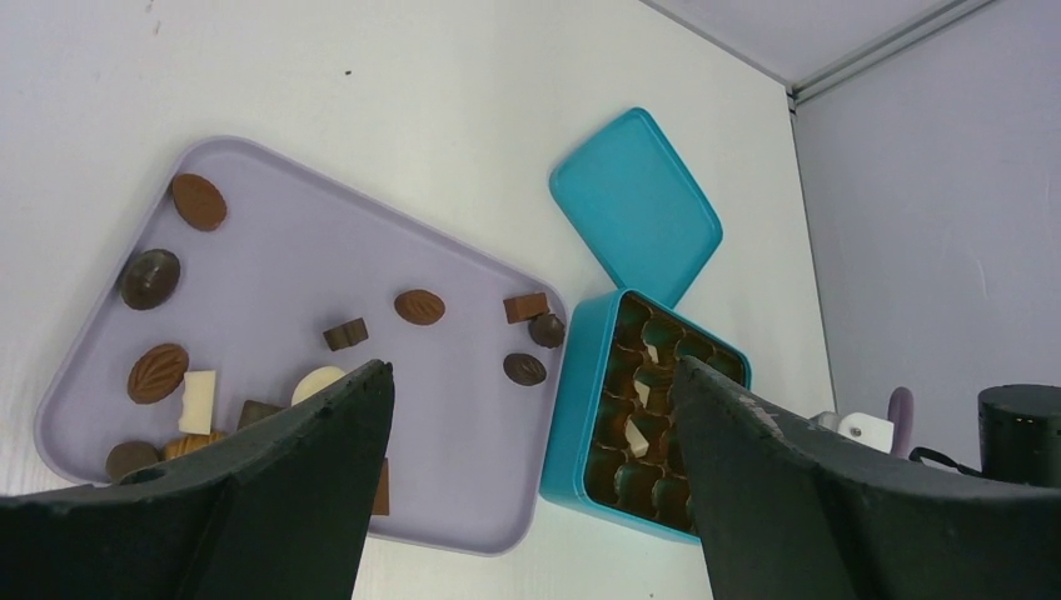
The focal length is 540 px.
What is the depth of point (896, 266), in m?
0.74
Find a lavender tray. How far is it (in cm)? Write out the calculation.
Position in the image: (310, 256)
Edges: (99, 300), (556, 382)
Size in the image = sqrt((556 - 99)^2 + (382 - 300)^2) = 464 px
True size ≈ 31.3 cm
Depth = focal length * true size / size in the image = 540 * 31.3 / 464 = 36.4 cm
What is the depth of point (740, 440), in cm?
9.8
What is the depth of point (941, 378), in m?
0.69
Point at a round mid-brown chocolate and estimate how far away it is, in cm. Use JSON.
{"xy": [123, 456], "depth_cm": 28.1}
